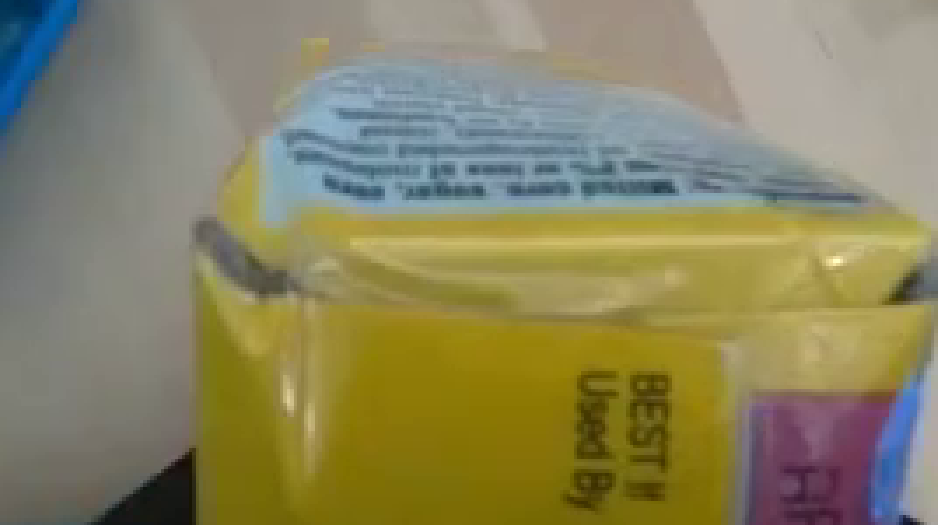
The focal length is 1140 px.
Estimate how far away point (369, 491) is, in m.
0.062
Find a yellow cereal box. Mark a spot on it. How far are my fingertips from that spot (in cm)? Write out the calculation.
Where the fingertips would meet: at (491, 454), depth ~ 10.9 cm
Yellow cereal box: at (544, 505), depth ~ 6.2 cm
Ahead = object depth - fingertip depth = 6.2 - 10.9 = -4.7 cm
Right of the fingertips ~ -0.2 cm
Down from the fingertips ~ -0.5 cm
Straight-line distance = sqrt(ahead**2 + right**2 + down**2) = sqrt((-4.7)**2 + (-0.2)**2 + (-0.5)**2) = 4.7 cm
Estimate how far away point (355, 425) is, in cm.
6.2
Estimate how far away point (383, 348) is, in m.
0.061
